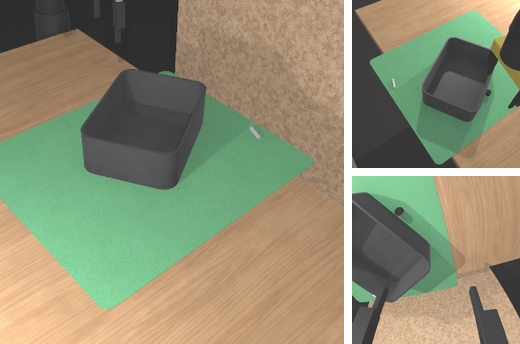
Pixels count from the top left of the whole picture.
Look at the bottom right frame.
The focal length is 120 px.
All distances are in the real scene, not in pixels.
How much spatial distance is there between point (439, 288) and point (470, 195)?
278mm

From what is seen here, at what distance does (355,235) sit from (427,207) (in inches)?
7.75

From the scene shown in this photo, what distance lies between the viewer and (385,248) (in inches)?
10.84

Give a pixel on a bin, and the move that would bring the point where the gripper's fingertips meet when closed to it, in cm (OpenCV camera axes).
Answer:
(374,246), offset (-14.8, -6.6, 15.2)

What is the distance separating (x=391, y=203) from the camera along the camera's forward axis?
0.220m

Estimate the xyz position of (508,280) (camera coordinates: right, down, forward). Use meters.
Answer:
(0.967, 0.267, 1.318)

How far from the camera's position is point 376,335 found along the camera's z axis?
21.36 inches

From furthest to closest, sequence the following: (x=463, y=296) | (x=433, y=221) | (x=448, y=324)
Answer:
(x=463, y=296) → (x=448, y=324) → (x=433, y=221)

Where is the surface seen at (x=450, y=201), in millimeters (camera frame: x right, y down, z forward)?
(31, -126, 227)

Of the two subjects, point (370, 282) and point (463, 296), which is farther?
point (463, 296)

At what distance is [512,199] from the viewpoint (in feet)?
0.722

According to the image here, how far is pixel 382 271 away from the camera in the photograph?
313 millimetres

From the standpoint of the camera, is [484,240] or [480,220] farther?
[484,240]

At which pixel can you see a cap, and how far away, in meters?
(399,211), 0.220 meters

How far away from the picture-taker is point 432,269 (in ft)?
1.050

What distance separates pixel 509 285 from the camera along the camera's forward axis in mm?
1378

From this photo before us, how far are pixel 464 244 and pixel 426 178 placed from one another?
0.594ft

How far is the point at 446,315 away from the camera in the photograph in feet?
1.959

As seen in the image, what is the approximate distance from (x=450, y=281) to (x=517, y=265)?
1.278 m
